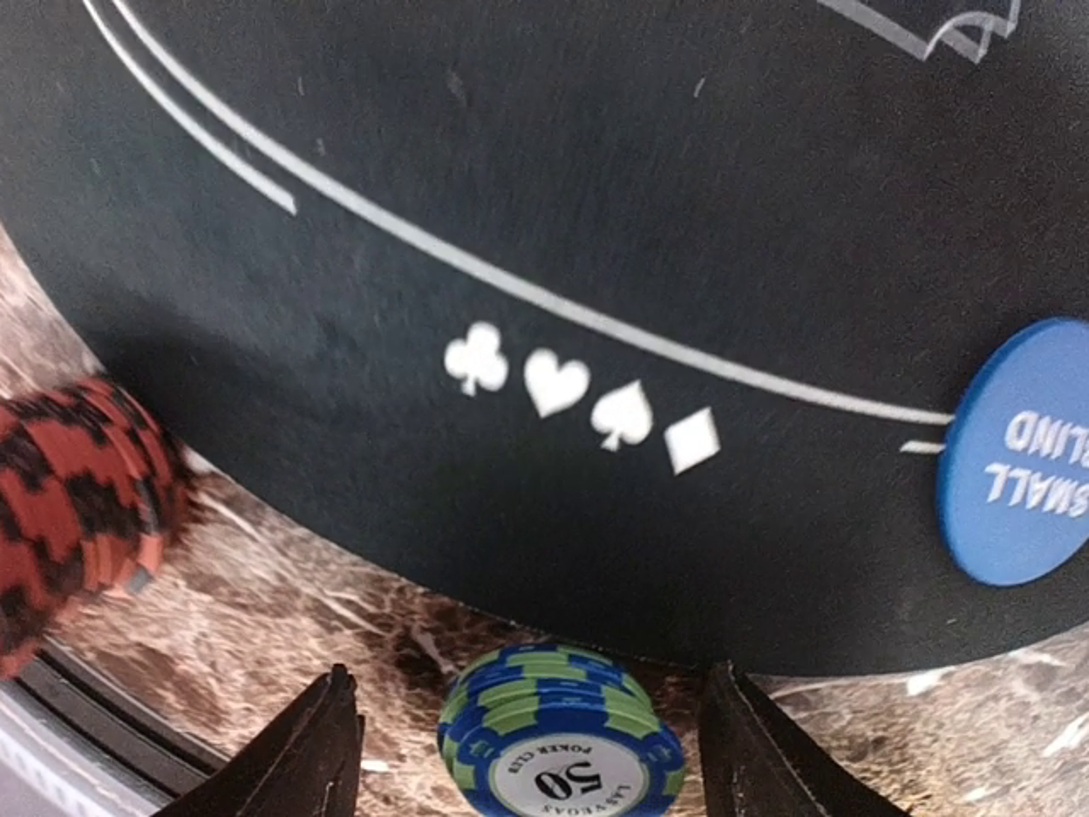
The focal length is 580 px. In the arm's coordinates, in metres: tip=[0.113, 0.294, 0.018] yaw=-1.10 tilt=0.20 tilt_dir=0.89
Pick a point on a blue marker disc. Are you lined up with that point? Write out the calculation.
Blue marker disc: at (1014, 460)
Going straight down, the gripper lands at: (531, 705)
Offset right in the image ≈ 0.079 m
Offset up in the image ≈ 0.047 m
Image right, in the arm's axes = (cos(yaw), sin(yaw)) = (cos(-1.10), sin(-1.10)) = (0.454, -0.891)
Image up, in the arm's axes = (-sin(yaw), cos(yaw)) = (0.891, 0.454)
Move = offset right * image right + offset up * image up = 0.079 * (0.454, -0.891) + 0.047 * (0.891, 0.454) = (0.078, -0.049) m
Target = tip + move = (0.113, 0.294) + (0.078, -0.049) = (0.191, 0.245) m
Distance to move = sqrt(0.078^2 + (-0.049)^2) = 0.092 m
Lined up (within 0.02 m)? 0.092 >= 0.02, so no
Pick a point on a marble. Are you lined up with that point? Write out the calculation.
Marble: at (259, 603)
Going straight down, the gripper lands at: (531, 705)
Offset right in the image ≈ -0.053 m
Offset up in the image ≈ 0.012 m
Image right, in the arm's axes = (cos(yaw), sin(yaw)) = (cos(-1.10), sin(-1.10)) = (0.454, -0.891)
Image up, in the arm's axes = (-sin(yaw), cos(yaw)) = (0.891, 0.454)
Move = offset right * image right + offset up * image up = -0.053 * (0.454, -0.891) + 0.012 * (0.891, 0.454) = (-0.013, 0.053) m
Target = tip + move = (0.113, 0.294) + (-0.013, 0.053) = (0.100, 0.347) m
Distance to move = sqrt((-0.013)^2 + 0.053^2) = 0.055 m
Lined up (within 0.02 m)? 0.055 >= 0.02, so no
